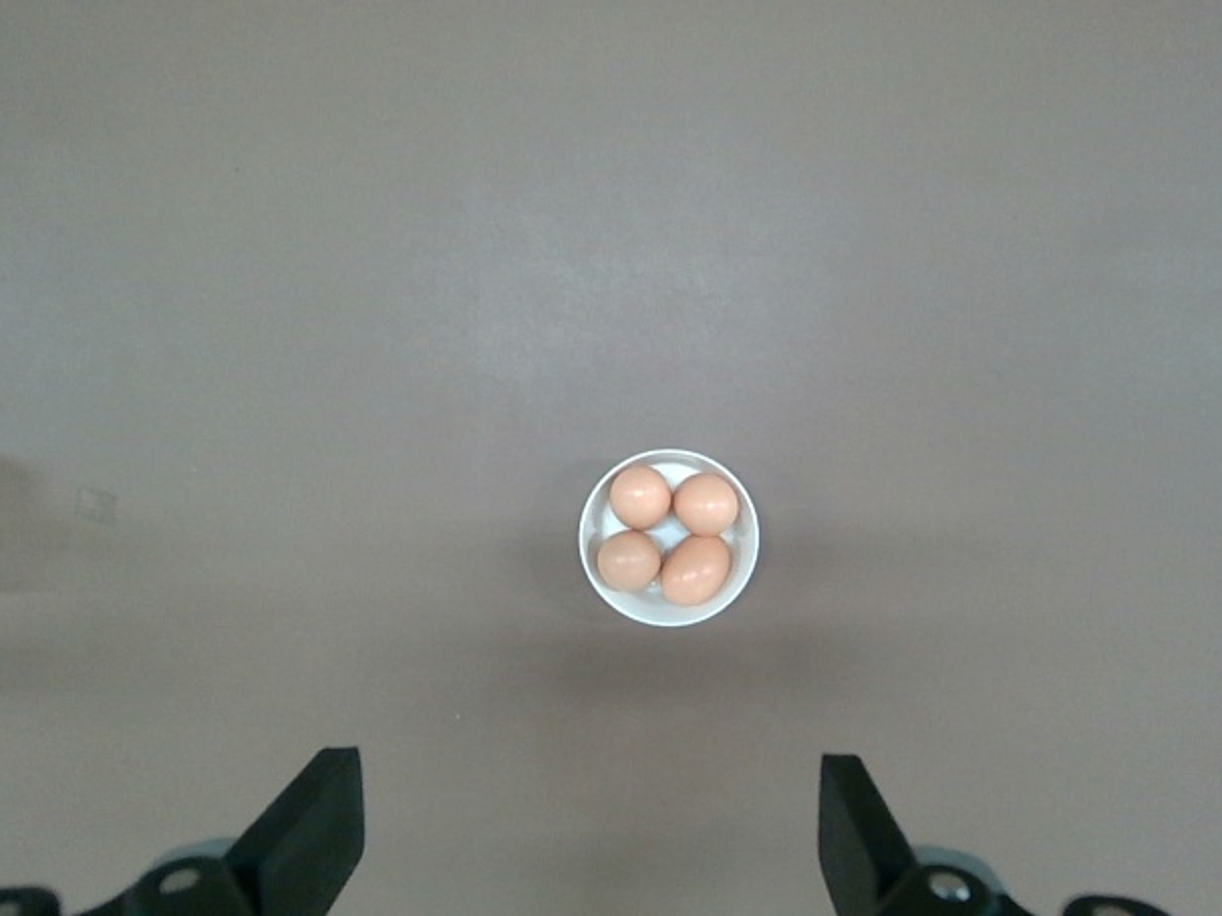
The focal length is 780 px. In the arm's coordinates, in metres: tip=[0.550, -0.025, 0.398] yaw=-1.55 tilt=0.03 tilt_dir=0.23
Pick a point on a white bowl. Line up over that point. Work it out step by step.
White bowl: pixel (598, 526)
Spot straight below the gripper: (631, 530)
Offset right in the picture ≈ -0.022 m
Offset up in the picture ≈ 0.000 m
Picture right, in the arm's axes = (cos(yaw), sin(yaw)) = (cos(-1.55), sin(-1.55)) = (0.021, -1.000)
Picture up, in the arm's axes = (-sin(yaw), cos(yaw)) = (1.000, 0.021)
Move = offset right × picture right + offset up × picture up = -0.022 × (0.021, -1.000) + 0.000 × (1.000, 0.021) = (0.000, 0.022) m
New position = tip + move = (0.550, -0.025) + (0.000, 0.022) = (0.550, -0.003) m
Distance to move = √(0.000² + 0.022²) = 0.022 m
Already lined up (within 0.02 m)? 0.022 ≥ 0.02, so no
